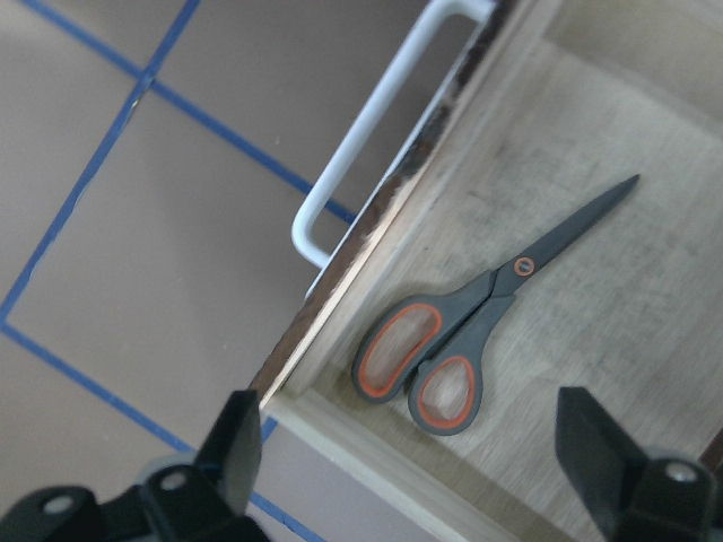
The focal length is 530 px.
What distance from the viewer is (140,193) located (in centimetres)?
39.9

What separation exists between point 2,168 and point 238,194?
185mm

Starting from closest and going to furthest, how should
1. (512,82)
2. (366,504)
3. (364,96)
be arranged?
(512,82) → (364,96) → (366,504)

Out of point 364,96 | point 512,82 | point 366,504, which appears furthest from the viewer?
point 366,504

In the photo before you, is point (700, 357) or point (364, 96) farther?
point (364, 96)

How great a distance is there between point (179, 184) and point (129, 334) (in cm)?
12.4

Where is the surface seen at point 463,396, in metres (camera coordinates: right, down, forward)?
(0.059, 0.081, 0.335)

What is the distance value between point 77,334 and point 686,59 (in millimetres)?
460

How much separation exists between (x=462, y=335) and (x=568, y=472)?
0.639 feet

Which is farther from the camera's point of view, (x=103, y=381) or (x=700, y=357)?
(x=103, y=381)

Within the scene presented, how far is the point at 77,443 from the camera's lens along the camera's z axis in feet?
1.39

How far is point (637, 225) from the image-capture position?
0.33m

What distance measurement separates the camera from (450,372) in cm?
33.5

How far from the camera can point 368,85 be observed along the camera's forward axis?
0.38 metres

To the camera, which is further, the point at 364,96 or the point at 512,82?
the point at 364,96

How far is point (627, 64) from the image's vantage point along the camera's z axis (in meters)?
0.32

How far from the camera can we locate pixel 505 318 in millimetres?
336

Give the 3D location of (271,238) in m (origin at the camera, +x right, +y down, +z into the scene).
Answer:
(-0.074, -0.023, 0.396)

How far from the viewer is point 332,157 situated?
0.37 m

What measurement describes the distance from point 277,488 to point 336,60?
329mm

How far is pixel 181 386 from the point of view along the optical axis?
412 millimetres

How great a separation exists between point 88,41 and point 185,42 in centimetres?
7.4

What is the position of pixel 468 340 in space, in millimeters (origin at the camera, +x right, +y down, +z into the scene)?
(61, 44, 331)
